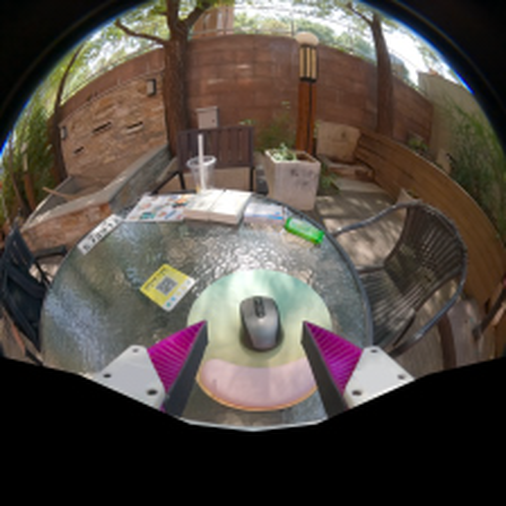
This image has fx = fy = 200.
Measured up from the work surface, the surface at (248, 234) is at 0.0 inches.
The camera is 11.2 inches above the work surface.
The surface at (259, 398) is 0.7 inches above the work surface.
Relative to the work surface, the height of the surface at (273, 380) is 0.7 inches.
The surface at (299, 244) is 0.0 inches above the work surface.
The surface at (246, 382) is 0.6 inches above the work surface.
